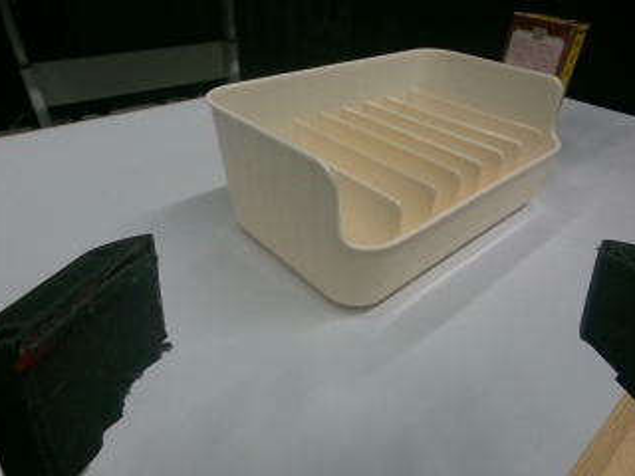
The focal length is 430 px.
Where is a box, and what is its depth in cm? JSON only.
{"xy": [548, 44], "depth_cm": 36.9}
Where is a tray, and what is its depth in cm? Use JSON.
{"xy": [387, 167], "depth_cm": 25.6}
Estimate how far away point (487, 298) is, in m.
0.26
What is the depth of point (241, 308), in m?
0.24
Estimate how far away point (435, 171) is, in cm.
26.4
